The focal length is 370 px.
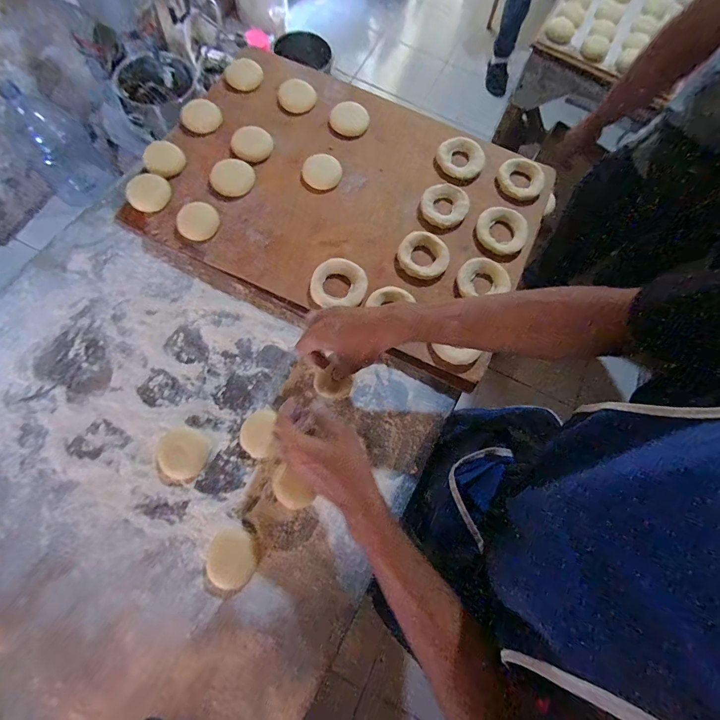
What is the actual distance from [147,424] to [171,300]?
0.181 meters

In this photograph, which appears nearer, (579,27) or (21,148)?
(579,27)

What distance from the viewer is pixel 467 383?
0.506m

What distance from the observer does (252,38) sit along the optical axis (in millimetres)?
1901

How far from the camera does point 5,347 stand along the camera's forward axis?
0.492 meters

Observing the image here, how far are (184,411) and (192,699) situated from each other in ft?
1.043

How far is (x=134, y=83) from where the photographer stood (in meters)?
1.456

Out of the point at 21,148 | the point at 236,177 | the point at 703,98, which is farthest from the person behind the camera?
the point at 21,148

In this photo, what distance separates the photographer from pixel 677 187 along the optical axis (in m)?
0.551

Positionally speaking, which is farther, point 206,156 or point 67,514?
point 206,156

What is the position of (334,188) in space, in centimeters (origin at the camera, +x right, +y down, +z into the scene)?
(-4.0, -27.4, 58.4)

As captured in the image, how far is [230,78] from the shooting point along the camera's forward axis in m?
0.645

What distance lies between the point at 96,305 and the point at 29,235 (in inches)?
60.03

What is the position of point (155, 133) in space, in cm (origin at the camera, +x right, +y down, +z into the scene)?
(-81.3, -90.0, 145.6)

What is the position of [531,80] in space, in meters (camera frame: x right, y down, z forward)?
(0.531, -0.864, 1.133)

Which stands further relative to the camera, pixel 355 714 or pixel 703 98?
pixel 703 98

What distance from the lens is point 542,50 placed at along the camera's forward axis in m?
1.026

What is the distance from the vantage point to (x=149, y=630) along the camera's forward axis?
0.410m

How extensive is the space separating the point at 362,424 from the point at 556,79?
48.69 inches

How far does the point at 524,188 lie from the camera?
1.965ft

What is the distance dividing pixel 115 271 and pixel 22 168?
149.4 centimetres

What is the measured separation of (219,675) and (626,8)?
1.804 metres

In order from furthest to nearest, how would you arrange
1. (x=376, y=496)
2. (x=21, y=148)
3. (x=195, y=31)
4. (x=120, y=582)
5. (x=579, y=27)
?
(x=195, y=31) → (x=21, y=148) → (x=579, y=27) → (x=120, y=582) → (x=376, y=496)
